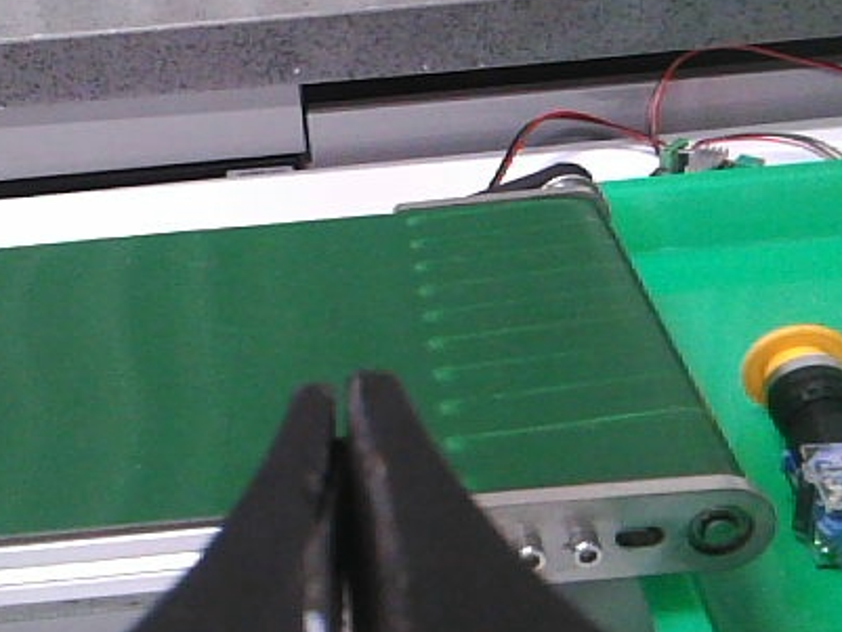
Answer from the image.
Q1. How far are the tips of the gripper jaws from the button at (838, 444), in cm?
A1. 25.5cm.

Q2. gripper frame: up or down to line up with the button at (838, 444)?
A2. Down.

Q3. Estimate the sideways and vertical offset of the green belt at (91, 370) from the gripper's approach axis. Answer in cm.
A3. Left by 8.0cm, then down by 9.7cm.

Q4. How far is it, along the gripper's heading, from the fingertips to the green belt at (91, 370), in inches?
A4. 7.1in.

